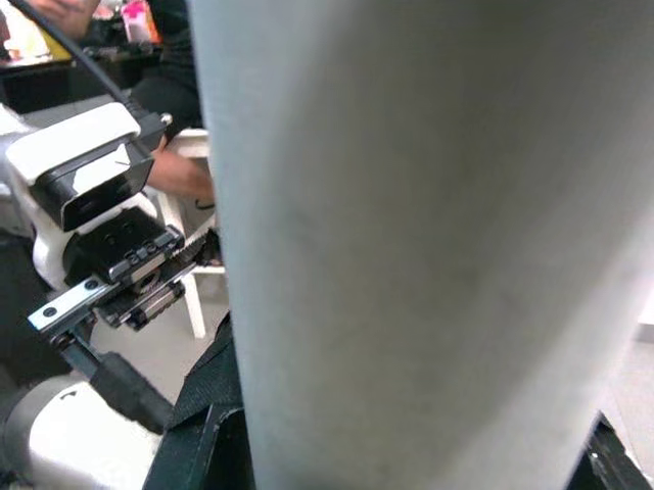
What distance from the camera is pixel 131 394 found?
0.185 metres

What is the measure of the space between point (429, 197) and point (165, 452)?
0.169 feet

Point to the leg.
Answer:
(409, 246)

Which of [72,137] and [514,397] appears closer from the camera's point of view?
[514,397]

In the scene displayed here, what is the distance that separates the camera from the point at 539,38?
1.51 inches

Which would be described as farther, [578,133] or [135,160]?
[135,160]

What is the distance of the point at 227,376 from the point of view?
0.227ft

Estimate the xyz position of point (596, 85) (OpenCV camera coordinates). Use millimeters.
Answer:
(26, -15, 40)

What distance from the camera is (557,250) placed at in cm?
4.5

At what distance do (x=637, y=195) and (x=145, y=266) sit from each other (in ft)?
0.666

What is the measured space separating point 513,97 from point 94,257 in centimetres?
20.4

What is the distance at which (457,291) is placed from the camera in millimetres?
47

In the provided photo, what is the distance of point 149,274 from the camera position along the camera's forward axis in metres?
0.214

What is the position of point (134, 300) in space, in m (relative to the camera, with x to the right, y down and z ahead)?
(-0.100, 0.032, 0.218)

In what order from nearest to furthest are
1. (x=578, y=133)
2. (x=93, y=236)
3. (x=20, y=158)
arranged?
(x=578, y=133) → (x=20, y=158) → (x=93, y=236)

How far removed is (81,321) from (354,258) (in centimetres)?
19.1

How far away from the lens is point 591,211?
0.143 feet

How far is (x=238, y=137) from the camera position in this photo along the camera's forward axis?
1.94 inches
